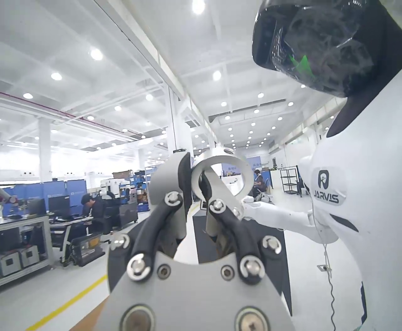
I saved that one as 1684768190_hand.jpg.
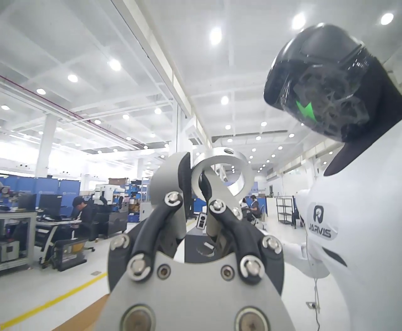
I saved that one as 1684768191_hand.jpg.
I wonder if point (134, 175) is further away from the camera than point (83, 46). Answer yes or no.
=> yes
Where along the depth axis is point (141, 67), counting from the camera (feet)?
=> 11.6
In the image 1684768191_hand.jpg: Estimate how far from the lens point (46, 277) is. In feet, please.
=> 6.5
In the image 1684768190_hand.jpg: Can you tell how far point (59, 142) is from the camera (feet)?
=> 20.7
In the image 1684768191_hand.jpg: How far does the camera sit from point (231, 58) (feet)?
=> 11.1
